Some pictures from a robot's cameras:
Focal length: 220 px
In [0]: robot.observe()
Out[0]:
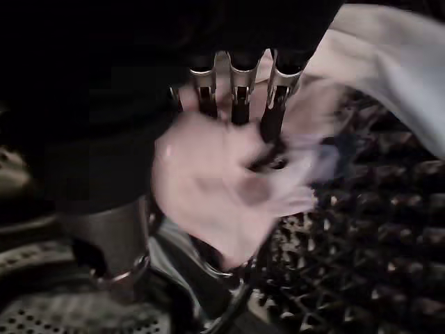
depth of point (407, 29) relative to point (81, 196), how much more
around 3.1 cm

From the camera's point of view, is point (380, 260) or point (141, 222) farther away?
point (380, 260)

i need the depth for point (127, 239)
around 8.0 cm

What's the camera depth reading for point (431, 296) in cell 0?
around 9.4 cm

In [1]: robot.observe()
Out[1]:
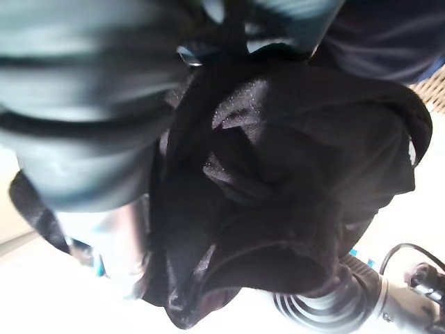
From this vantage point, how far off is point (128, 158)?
around 6.4 cm

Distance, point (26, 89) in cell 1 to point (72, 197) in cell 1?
around 3.1 cm

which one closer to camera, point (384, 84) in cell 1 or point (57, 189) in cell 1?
point (57, 189) in cell 1

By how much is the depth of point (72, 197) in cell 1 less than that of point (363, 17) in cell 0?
3.4 cm

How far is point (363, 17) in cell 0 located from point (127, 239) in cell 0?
around 14.2 cm

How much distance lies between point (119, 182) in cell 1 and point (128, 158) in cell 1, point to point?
around 0.8 cm

